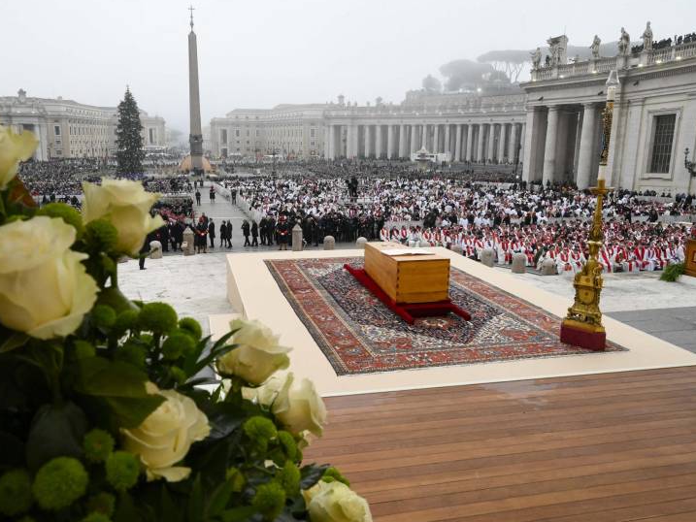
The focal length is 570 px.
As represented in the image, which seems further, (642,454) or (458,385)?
(458,385)

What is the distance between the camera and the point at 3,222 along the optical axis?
2.96 feet

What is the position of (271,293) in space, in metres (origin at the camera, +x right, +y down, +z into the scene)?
(-1.42, 0.60, 10.50)

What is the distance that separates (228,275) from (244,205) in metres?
22.5

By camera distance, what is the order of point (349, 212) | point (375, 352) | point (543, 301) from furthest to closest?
point (349, 212) → point (543, 301) → point (375, 352)

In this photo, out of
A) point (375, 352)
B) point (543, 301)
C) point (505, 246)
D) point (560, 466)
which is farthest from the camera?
point (505, 246)

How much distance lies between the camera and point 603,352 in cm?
779

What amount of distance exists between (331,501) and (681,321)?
10355mm

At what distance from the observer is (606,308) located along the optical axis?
11.0m

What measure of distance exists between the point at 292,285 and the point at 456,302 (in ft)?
10.3

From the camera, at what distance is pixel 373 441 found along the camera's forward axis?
478 cm

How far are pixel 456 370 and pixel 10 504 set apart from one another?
6.65 m

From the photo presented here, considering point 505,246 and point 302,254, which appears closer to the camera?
point 302,254

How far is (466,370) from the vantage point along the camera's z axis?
7100 mm

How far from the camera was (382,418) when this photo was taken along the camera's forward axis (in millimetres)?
5296

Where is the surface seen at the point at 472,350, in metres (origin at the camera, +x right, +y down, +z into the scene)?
(1.70, 1.23, 7.93)

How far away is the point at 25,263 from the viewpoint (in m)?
0.68

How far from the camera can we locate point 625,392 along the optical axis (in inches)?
241

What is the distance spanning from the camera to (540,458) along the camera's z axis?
15.0ft

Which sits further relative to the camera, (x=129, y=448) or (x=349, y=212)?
(x=349, y=212)

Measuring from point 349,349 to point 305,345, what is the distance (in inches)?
24.9

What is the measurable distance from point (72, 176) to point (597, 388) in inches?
2204

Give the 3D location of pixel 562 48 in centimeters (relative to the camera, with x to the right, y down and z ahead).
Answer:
(1716, -1701, 4672)
